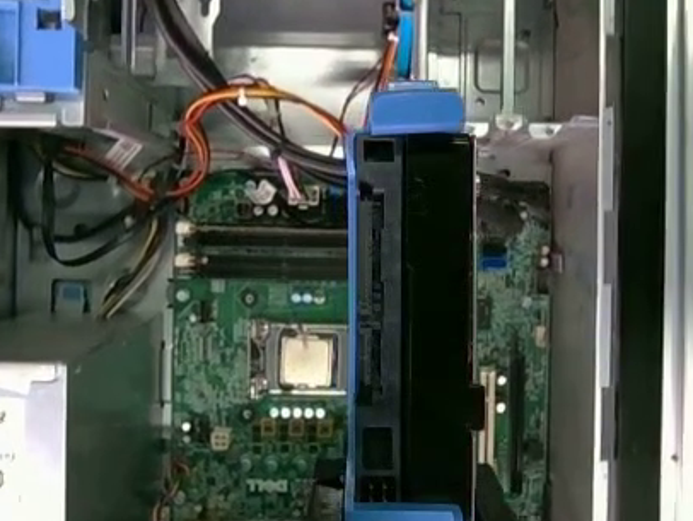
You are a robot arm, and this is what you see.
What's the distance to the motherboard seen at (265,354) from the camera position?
The estimated depth of the motherboard seen at (265,354) from the camera is 43.9 cm.
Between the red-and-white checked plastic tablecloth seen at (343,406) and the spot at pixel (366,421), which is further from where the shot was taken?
I don't see the red-and-white checked plastic tablecloth anywhere in the frame.
